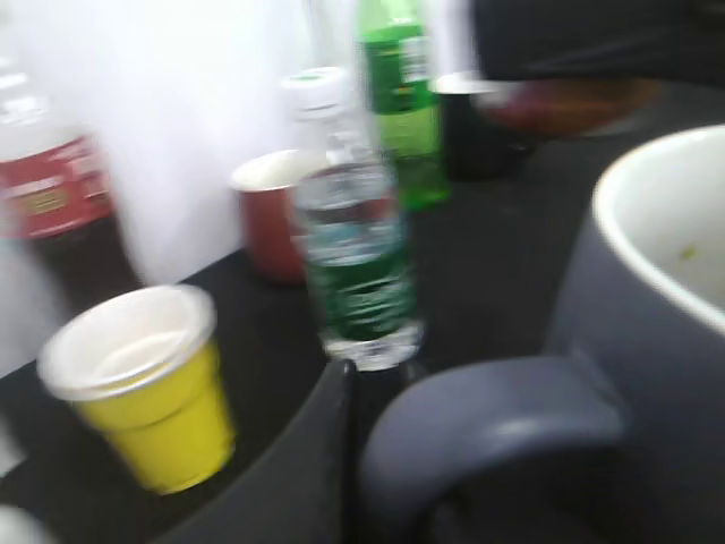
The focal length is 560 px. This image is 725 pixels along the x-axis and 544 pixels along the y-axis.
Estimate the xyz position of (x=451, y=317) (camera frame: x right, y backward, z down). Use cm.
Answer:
(5.5, -34.3, 4.0)

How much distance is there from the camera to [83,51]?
0.360 metres

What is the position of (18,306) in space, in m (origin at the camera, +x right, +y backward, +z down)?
(-0.228, -0.373, 0.036)

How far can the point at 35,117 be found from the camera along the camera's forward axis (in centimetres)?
28.7

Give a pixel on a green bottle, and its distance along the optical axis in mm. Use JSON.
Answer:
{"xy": [397, 102], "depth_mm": 430}

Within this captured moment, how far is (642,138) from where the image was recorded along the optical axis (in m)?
0.519

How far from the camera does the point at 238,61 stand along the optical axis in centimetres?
43.7

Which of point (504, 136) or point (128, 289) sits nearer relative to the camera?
point (128, 289)

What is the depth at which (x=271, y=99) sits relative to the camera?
465 millimetres

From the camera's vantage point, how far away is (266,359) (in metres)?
0.337

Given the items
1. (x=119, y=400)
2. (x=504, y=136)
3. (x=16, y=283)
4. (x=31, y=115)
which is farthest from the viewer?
(x=504, y=136)

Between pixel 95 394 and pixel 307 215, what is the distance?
0.395 feet

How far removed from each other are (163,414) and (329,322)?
0.325 ft

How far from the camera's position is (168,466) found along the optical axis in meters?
0.259

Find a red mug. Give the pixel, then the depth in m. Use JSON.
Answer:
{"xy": [272, 211], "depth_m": 0.377}

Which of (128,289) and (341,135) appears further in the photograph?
(128,289)

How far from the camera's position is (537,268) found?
0.373 meters

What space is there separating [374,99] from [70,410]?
11.74 inches

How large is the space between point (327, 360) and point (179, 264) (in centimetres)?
17.5
